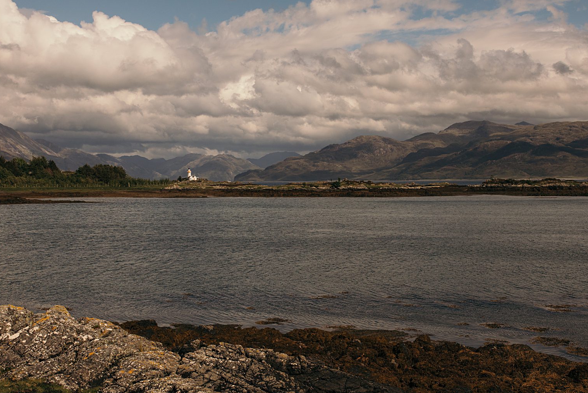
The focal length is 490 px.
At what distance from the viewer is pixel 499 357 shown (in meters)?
17.7

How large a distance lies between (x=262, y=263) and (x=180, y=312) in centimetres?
1424

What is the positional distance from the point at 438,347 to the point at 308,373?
6.08 metres

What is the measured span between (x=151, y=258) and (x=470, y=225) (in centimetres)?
4511

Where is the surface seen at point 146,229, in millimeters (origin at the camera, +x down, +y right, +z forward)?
(4388, -19470, 64182)

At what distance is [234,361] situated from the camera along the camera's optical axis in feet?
51.2

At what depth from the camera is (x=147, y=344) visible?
1689cm

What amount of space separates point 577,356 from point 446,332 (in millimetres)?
4875

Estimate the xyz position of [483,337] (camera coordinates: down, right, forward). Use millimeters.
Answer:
(5855, 7863, 20820)

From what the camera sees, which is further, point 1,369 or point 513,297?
point 513,297

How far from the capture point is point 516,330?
21.7m

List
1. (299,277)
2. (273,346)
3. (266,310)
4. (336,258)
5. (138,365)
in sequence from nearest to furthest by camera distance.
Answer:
1. (138,365)
2. (273,346)
3. (266,310)
4. (299,277)
5. (336,258)

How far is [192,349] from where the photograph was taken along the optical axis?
17331 mm

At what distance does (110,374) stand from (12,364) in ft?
11.2

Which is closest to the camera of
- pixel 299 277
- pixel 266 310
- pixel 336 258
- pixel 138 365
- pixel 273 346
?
pixel 138 365

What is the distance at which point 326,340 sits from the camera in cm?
1946

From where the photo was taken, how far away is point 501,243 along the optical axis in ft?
164

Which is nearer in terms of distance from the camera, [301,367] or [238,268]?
[301,367]

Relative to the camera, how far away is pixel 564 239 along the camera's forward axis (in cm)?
5231

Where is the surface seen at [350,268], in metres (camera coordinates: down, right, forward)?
(5.34, 4.17, 36.47)

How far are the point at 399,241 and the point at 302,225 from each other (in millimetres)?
21479

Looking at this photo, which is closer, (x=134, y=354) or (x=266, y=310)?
(x=134, y=354)

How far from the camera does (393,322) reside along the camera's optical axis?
22998 mm
